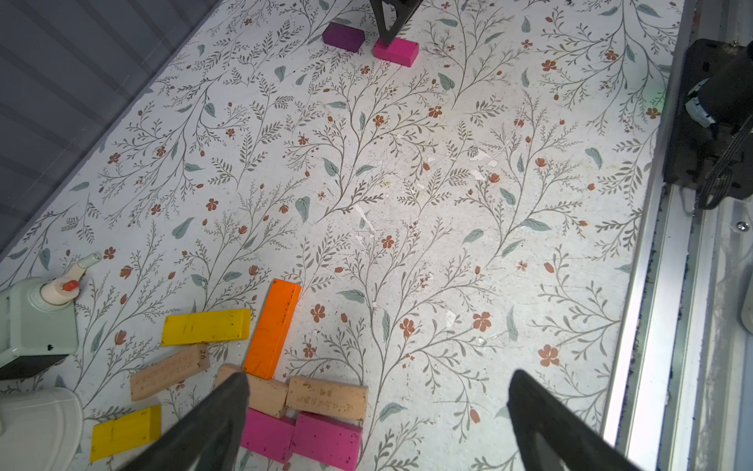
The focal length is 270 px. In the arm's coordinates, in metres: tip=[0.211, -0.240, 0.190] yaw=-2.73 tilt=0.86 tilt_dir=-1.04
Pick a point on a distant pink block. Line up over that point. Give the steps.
Distant pink block: pixel (395, 51)
Spot straight below the gripper: (400, 360)
Gap right in the picture ~ 0.007 m
Gap up in the picture ~ 0.371 m
Picture right, in the arm's axes = (cos(yaw), sin(yaw)) = (cos(-2.73), sin(-2.73)) = (-0.916, -0.400)
Picture up, in the arm's axes = (-sin(yaw), cos(yaw)) = (0.400, -0.916)
Move = gap right * picture right + gap up * picture up = 0.007 * (-0.916, -0.400) + 0.371 * (0.400, -0.916) = (0.142, -0.343) m
Target = tip + move = (0.211, -0.240) + (0.142, -0.343) = (0.353, -0.583) m
Distance to move = sqrt(0.142**2 + (-0.343)**2) = 0.371 m
Lined up before the move (within 0.02 m)? 0.371 >= 0.02, so no
